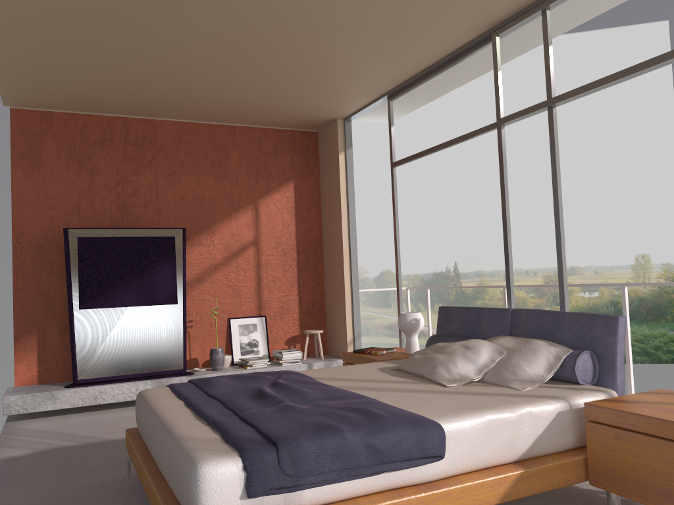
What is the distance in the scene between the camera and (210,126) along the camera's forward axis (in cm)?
696

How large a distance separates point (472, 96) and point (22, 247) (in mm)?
20320

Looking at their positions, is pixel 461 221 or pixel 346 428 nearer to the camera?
pixel 346 428

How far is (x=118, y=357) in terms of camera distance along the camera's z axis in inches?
232

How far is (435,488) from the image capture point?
245 cm

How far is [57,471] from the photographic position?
392cm

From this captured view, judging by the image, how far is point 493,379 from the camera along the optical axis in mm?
3330

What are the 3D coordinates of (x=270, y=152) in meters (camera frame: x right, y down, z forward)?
(-0.83, -1.25, 7.26)

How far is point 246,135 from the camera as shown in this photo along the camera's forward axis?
23.4 ft

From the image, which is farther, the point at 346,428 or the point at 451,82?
the point at 451,82

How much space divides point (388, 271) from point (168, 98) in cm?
1844

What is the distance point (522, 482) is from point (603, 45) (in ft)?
77.0

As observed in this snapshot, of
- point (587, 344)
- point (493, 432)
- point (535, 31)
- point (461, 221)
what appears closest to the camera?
point (493, 432)

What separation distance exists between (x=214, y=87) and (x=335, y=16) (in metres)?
1.87

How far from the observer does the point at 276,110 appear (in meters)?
6.62

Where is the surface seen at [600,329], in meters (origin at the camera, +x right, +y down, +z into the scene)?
(1.48, 0.43, 3.28)

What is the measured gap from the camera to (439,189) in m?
23.5

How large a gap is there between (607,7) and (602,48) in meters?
20.5

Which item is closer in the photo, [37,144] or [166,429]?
[166,429]

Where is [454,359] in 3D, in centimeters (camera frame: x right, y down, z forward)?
(71, 64, 352)

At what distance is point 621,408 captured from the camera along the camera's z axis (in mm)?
2643

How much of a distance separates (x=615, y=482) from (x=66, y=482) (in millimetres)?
3179

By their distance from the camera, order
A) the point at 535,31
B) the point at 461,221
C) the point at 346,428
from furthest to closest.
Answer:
the point at 461,221, the point at 535,31, the point at 346,428
